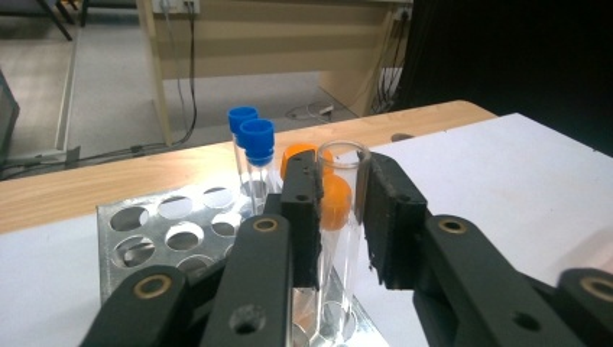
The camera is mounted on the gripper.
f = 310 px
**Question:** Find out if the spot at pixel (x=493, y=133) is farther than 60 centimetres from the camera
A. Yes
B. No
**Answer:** B.

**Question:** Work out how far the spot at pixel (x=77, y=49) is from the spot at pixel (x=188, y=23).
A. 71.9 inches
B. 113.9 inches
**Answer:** A.

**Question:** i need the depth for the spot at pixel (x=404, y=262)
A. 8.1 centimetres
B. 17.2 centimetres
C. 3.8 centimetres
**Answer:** A.

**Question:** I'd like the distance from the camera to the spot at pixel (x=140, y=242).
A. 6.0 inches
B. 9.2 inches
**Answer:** A.

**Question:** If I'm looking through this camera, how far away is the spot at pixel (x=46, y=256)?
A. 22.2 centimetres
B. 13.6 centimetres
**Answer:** A.

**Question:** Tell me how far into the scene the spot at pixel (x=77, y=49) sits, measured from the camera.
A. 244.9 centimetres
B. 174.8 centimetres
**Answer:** A.

